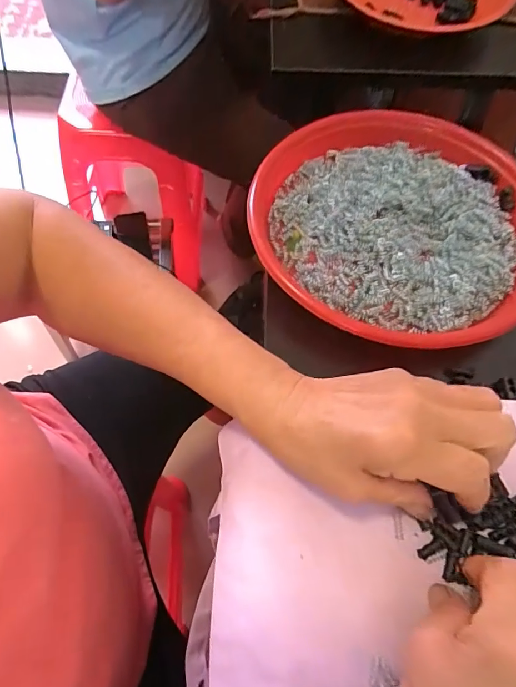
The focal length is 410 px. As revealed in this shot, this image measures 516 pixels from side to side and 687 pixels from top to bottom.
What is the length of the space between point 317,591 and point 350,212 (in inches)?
11.67

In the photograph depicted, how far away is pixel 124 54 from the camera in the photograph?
29.59 inches

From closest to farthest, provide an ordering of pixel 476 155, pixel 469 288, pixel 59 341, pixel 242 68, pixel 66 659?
pixel 66 659
pixel 469 288
pixel 476 155
pixel 242 68
pixel 59 341

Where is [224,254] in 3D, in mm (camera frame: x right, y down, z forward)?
(-118, -234, 1226)

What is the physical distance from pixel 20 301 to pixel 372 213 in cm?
29.5

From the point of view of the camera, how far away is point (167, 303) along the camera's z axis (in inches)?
10.95

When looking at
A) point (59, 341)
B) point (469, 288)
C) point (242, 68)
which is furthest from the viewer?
point (59, 341)

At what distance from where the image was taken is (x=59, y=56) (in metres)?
1.59

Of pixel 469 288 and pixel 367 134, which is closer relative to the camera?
pixel 469 288

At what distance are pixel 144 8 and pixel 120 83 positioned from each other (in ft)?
0.39

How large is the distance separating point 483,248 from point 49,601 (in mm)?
406

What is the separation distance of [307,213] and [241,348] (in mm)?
169

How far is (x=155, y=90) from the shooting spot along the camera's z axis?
2.563 ft

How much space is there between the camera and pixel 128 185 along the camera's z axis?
5.207 feet

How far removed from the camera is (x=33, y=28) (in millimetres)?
1837

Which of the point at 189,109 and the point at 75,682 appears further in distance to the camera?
the point at 189,109

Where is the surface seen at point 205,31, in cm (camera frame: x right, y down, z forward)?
(-11.8, -56.6, 85.2)

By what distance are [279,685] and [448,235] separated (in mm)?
356

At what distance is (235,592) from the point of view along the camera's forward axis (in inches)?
9.34

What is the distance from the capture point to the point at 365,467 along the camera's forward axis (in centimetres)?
21.8

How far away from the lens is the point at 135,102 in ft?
2.56

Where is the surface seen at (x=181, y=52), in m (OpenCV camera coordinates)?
(-0.150, -0.491, 0.779)

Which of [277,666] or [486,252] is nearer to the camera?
[277,666]
